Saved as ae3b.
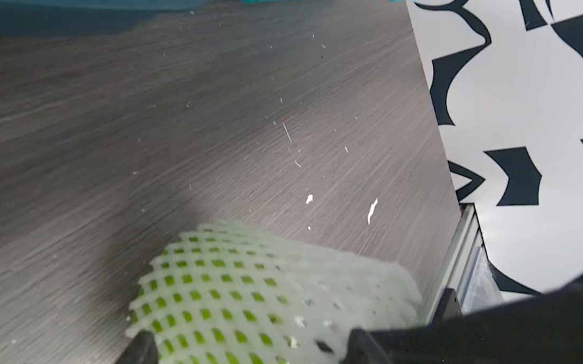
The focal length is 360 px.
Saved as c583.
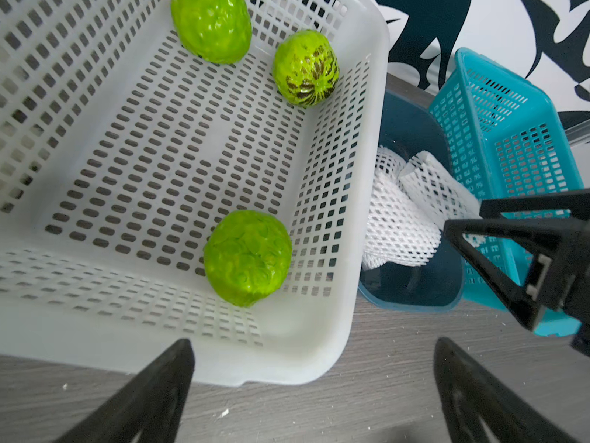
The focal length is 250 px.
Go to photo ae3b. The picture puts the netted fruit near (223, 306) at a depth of 13.3 centimetres.
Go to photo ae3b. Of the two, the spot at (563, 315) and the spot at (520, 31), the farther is the spot at (520, 31).
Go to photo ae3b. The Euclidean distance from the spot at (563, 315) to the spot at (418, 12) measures 60.6 centimetres.
